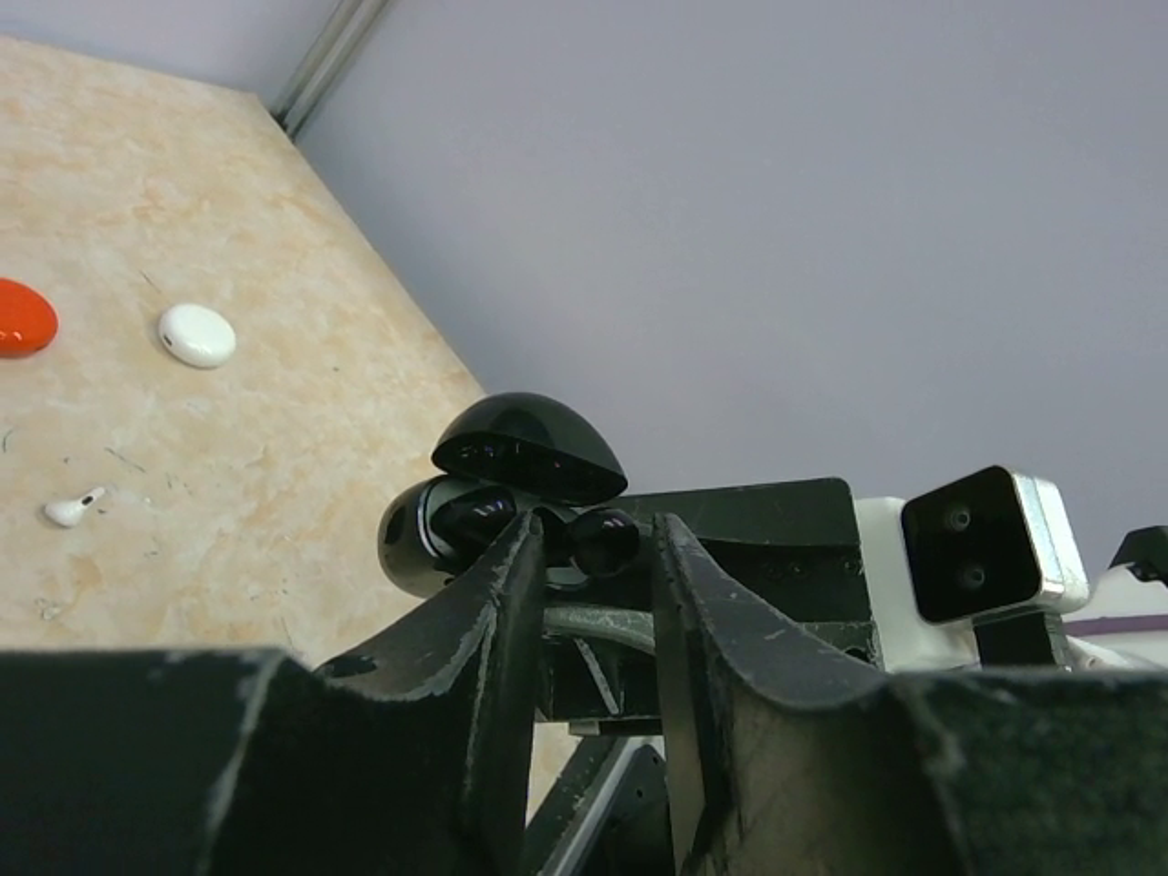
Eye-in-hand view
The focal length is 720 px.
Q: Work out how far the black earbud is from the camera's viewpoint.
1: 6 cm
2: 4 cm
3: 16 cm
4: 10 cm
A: 3
